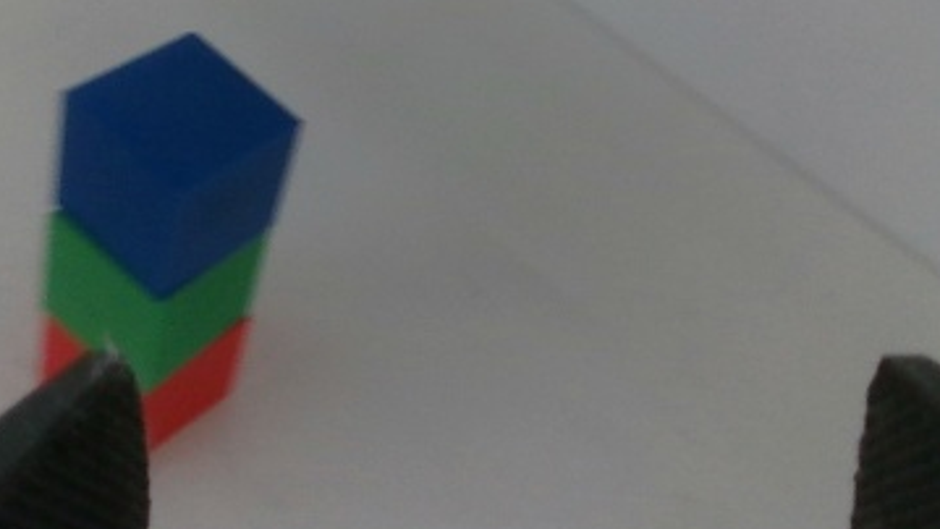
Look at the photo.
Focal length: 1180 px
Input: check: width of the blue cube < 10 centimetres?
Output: yes
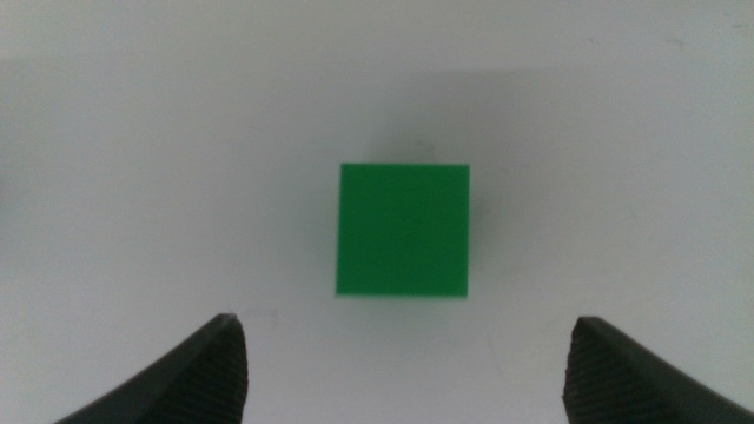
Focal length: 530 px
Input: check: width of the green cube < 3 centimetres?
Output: no
